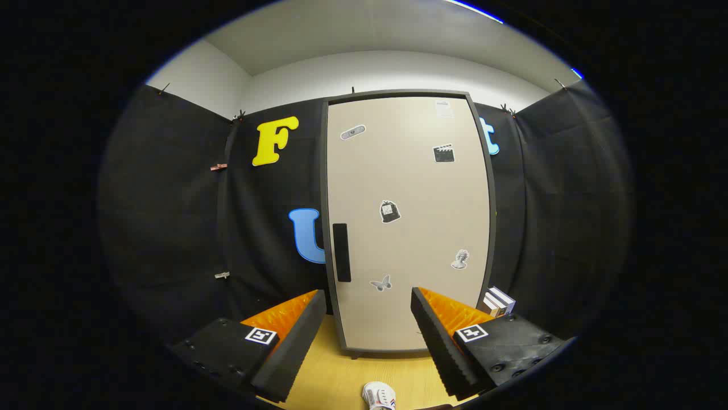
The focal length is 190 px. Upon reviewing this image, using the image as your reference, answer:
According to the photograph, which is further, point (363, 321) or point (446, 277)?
point (363, 321)

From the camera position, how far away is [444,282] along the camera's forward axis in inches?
14.47

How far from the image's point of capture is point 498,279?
83.7 cm

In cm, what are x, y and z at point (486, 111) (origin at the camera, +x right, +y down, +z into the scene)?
(73.7, -72.7, 82.5)

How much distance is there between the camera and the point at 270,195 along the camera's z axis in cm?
88.1

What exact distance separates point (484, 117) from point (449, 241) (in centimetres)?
101.5

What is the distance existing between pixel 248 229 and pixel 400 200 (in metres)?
0.879

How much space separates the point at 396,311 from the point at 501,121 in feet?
4.217

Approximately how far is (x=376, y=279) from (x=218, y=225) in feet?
3.192

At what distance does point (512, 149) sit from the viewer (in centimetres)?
81.5

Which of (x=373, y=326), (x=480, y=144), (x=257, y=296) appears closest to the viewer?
(x=480, y=144)

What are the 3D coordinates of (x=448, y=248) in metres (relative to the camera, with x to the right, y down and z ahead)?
(0.169, 0.088, 0.364)

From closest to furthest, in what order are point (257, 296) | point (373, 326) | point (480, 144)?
point (480, 144), point (373, 326), point (257, 296)

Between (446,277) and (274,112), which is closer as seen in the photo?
(446,277)

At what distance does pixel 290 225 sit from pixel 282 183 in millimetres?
257

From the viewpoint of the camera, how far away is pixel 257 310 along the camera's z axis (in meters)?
0.846

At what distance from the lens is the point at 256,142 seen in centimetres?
88.3

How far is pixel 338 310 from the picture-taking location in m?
0.422

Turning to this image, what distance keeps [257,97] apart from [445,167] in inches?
57.37

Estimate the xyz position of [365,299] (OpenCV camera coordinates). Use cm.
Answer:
(-0.9, 24.1, 40.8)

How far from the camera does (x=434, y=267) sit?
371 mm

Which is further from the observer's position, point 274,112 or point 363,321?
point 274,112

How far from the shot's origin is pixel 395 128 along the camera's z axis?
1.249 ft
